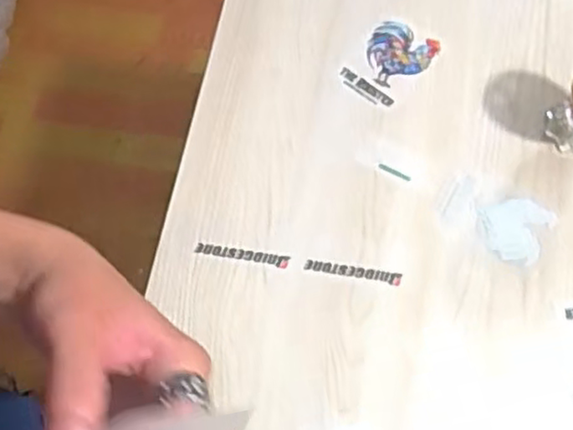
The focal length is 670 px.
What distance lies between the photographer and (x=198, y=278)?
673 millimetres

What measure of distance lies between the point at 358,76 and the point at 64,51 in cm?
116.5

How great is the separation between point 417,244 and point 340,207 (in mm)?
86

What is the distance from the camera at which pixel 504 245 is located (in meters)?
0.68

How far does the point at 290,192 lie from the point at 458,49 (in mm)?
253

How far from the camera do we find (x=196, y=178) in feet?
2.29

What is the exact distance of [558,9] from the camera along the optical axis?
0.76m

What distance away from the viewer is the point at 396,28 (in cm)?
76.4

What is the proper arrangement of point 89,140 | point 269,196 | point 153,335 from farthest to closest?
point 89,140, point 269,196, point 153,335

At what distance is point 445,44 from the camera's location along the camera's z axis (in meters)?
0.76

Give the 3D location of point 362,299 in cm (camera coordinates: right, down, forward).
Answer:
(7.5, 8.4, 66.3)

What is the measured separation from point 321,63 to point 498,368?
0.37 metres

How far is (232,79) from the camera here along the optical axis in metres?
0.74

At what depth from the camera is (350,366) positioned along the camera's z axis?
64.8 cm

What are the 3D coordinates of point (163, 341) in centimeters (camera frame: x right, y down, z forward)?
(-5.5, 5.7, 29.5)

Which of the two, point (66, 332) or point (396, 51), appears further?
point (396, 51)

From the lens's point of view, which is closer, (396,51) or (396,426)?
(396,426)

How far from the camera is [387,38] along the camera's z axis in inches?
29.96

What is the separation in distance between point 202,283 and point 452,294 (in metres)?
0.25

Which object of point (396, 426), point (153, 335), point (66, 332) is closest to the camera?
point (66, 332)

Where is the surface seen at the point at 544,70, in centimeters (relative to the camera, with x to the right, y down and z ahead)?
(27.9, -15.6, 74.3)

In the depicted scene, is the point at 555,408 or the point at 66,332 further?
the point at 555,408

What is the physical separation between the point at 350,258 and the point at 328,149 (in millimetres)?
122
